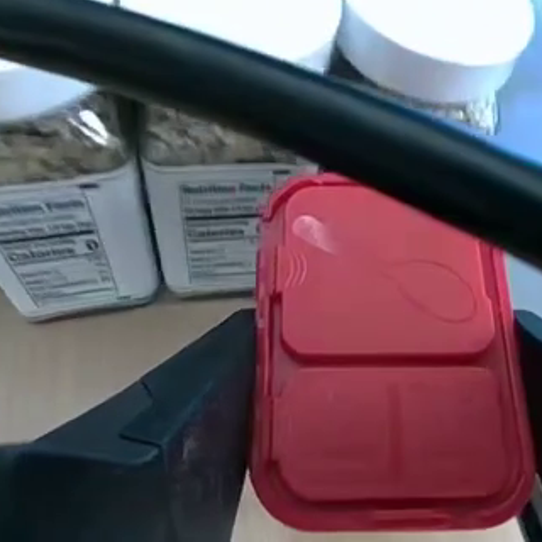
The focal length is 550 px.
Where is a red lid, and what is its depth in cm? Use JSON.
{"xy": [288, 439], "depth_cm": 8.5}
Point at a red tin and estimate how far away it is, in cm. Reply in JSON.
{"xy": [393, 354], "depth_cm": 9.2}
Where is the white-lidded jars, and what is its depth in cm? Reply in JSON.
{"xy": [232, 0], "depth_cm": 10.5}
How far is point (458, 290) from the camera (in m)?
0.099
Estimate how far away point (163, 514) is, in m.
0.059
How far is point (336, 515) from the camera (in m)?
0.083
